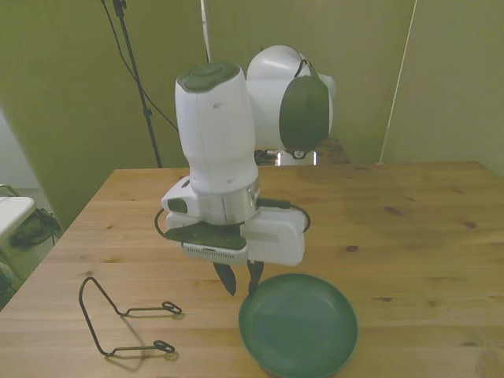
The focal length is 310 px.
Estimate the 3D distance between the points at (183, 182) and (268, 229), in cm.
13.9
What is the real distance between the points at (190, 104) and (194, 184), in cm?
9.7
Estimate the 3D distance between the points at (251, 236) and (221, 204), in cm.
7.4
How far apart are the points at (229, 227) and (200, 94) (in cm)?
17.2
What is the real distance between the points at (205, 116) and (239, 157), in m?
0.059
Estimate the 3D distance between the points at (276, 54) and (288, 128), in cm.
25.8
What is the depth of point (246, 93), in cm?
33.0
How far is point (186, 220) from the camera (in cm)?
43.3
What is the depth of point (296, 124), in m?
0.370
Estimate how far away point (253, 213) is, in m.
0.395
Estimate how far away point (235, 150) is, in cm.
33.3
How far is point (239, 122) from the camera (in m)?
0.324
